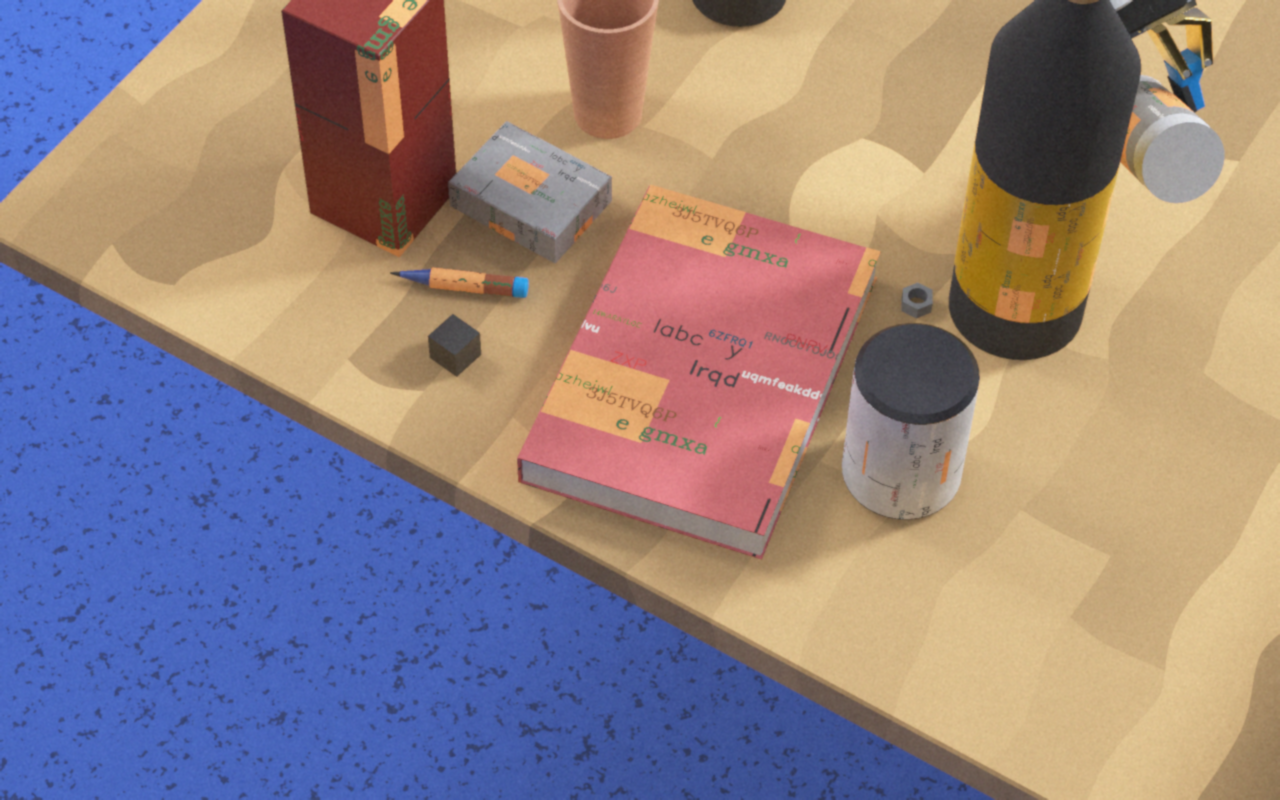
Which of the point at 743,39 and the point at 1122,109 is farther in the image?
the point at 743,39

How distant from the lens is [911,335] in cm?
158.1

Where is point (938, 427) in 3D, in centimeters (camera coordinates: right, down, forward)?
(17.4, 1.6, 155.4)

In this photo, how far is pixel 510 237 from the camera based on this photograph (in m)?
1.760

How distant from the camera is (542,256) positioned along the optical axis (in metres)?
1.753

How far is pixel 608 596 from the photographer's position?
2374 mm

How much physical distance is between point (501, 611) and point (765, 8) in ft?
2.339

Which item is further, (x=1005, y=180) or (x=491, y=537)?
(x=491, y=537)

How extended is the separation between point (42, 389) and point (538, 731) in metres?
0.595

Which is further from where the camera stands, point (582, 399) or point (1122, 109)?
point (582, 399)

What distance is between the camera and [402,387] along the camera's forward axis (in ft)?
5.548

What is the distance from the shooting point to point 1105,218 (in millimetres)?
1629

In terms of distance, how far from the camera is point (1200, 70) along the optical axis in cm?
167.4

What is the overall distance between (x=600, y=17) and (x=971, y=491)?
414 millimetres

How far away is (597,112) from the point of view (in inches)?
70.48

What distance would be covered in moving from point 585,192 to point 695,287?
0.107m

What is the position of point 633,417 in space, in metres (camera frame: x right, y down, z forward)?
(-0.004, 0.011, 1.645)
